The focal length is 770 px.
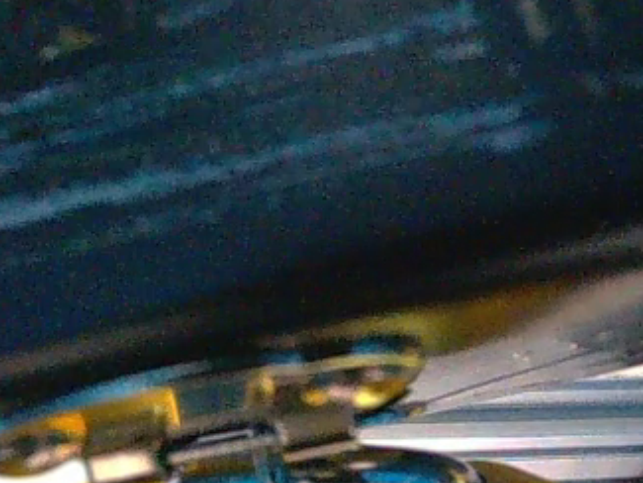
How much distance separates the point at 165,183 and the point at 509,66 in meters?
0.024

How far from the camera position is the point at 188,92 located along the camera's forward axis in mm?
51

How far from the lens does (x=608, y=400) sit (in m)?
0.378

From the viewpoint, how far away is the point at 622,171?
50mm

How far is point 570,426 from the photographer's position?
1.272 ft

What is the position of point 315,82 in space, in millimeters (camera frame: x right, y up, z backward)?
(0, 10, -50)

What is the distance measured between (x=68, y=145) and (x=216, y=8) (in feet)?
0.044

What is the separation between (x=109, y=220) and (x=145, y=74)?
10 millimetres

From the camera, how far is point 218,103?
0.051m

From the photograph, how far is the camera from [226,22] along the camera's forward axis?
0.050m

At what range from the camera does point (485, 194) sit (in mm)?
51

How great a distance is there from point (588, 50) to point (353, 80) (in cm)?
1.5

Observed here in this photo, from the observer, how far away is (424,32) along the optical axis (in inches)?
1.94

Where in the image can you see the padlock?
(285, 432)

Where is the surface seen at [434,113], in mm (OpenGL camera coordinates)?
(7, 8, -50)
